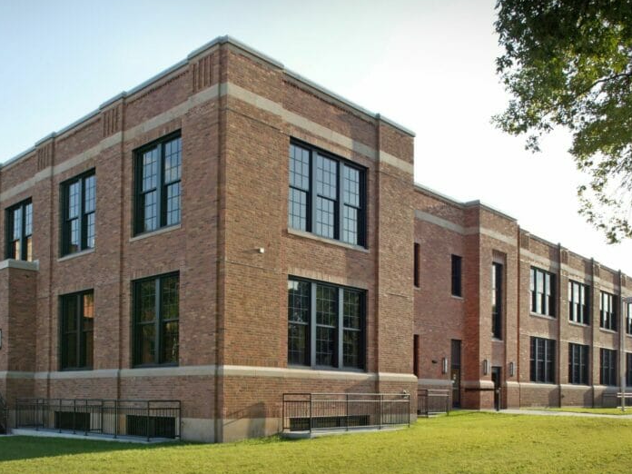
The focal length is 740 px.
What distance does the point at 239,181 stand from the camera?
753 inches

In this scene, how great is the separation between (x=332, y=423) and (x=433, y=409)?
9.84 metres

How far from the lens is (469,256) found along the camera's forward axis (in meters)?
34.1

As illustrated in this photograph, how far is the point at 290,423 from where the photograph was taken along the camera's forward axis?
65.3ft

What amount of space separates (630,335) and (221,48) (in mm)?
43356

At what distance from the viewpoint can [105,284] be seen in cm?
2250

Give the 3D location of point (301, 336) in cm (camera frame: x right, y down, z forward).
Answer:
(-43, 282, 2088)

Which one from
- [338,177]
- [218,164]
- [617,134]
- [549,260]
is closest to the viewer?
[617,134]

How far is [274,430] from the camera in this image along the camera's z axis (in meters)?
19.3

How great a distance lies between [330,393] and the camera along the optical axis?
68.2 ft

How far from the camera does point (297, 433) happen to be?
61.4 feet

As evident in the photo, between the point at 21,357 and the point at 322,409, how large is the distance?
11.3 metres

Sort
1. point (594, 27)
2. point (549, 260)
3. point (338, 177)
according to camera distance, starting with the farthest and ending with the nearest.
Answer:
point (549, 260), point (338, 177), point (594, 27)

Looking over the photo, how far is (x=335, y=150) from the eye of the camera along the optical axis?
73.3ft

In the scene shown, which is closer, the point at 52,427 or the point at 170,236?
the point at 170,236

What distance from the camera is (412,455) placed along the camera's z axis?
1387cm

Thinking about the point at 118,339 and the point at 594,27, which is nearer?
the point at 594,27

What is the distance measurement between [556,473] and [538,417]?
43.5 ft

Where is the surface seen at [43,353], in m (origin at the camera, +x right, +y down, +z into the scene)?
(-9.36, 4.00, 25.21)

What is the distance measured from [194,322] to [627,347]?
41.6 meters

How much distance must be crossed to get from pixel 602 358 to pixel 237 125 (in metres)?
36.4

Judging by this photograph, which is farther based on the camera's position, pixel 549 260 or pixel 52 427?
pixel 549 260

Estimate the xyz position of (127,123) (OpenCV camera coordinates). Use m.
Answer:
(-5.72, -3.46, 22.43)
